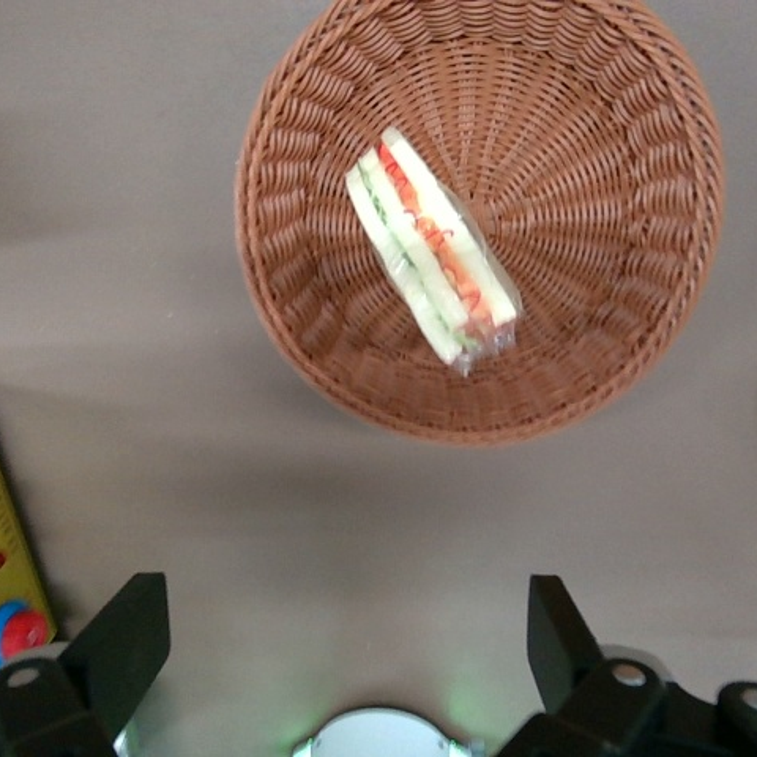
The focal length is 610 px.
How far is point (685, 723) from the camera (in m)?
0.099
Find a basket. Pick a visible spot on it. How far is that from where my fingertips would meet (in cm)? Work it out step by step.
Where the fingertips would meet: pixel (353, 582), depth ≈ 16.3 cm
Basket: pixel (600, 174), depth ≈ 39.1 cm
Ahead = object depth − fingertip depth = 39.1 − 16.3 = 22.8 cm
Right of the fingertips ≈ 14.1 cm
Down from the fingertips ≈ -18.9 cm
Straight-line distance = √(ahead² + right² + down²) = √(22.8² + 14.1² + (-18.9)²) = 32.8 cm
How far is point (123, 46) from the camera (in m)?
0.389
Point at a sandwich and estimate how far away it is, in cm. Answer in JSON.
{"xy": [431, 254], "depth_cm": 33.2}
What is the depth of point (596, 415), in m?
0.475
